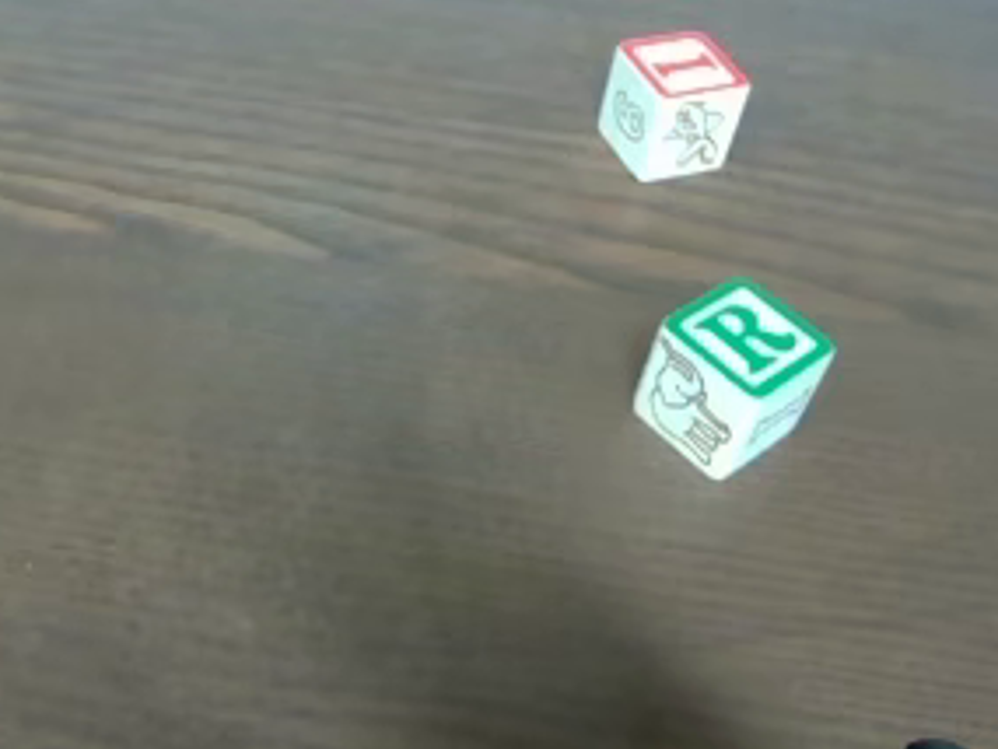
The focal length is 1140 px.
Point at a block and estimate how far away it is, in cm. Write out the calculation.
Location: (740, 355)
Endpoints: (669, 443), (787, 309)
Apparent size = √((787 − 669)² + (443 − 309)²) = 179 px
True size ≈ 4.1 cm
Depth = focal length × true size ÷ apparent size = 1140 × 4.1 ÷ 179 = 26.1 cm
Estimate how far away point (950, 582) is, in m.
0.258
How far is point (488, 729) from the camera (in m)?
0.230
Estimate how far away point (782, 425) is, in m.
0.273
